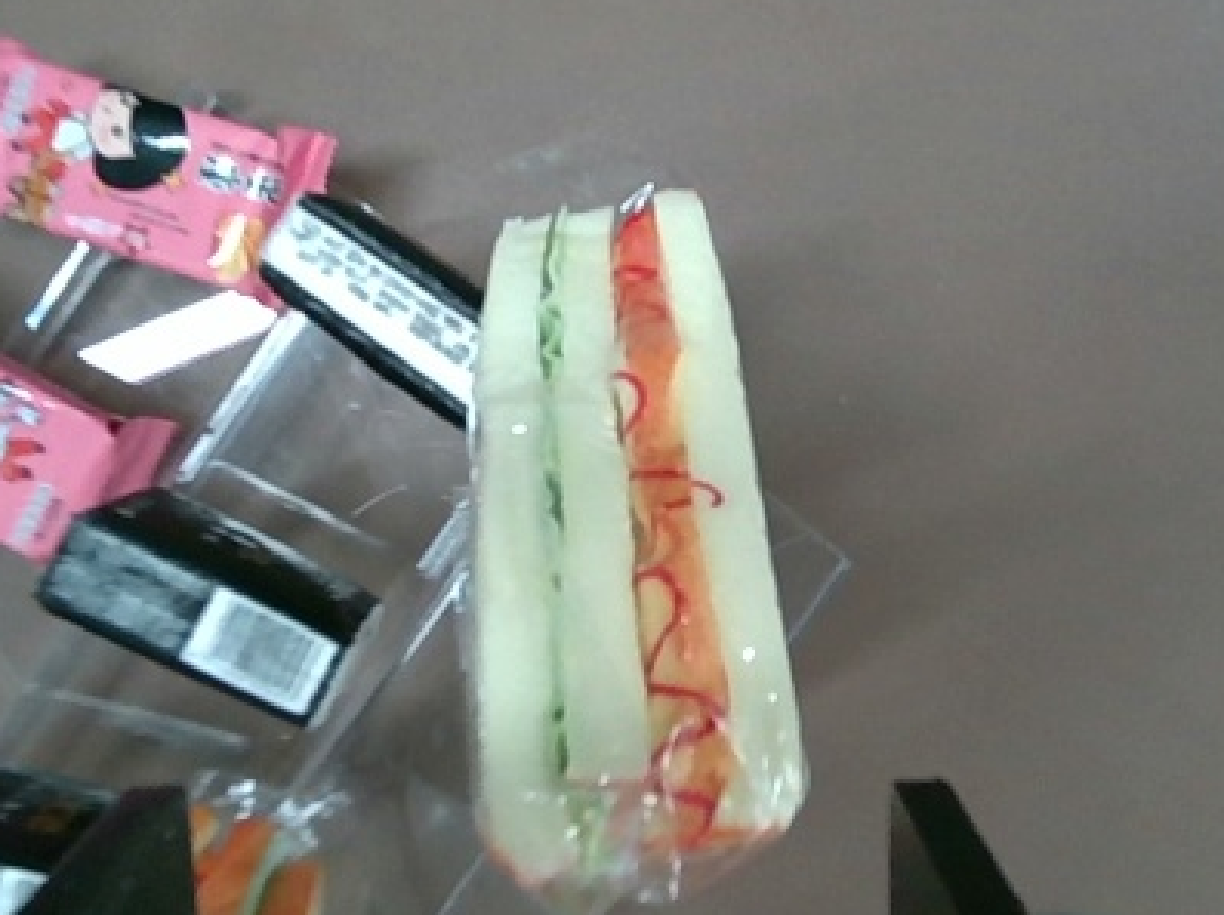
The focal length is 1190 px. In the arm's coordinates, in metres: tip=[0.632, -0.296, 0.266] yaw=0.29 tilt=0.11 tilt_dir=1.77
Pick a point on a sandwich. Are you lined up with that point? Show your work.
Sandwich: at (633, 540)
Going straight down, the gripper lands at: (563, 726)
Gap right in the picture ≈ 0.012 m
Gap up in the picture ≈ 0.025 m
Picture right, in the arm's axes = (cos(yaw), sin(yaw)) = (cos(0.29), sin(0.29)) = (0.958, 0.286)
Picture up, in the arm's axes = (-sin(yaw), cos(yaw)) = (-0.286, 0.958)
Move = gap right * picture right + gap up * picture up = 0.012 * (0.958, 0.286) + 0.025 * (-0.286, 0.958) = (0.004, 0.027) m
Goal = tip + move = (0.632, -0.296) + (0.004, 0.027) = (0.636, -0.269) m
Length of the move = sqrt(0.004^2 + 0.027^2) = 0.027 m
Lined up (within 0.02 m)? 0.027 >= 0.02, so no
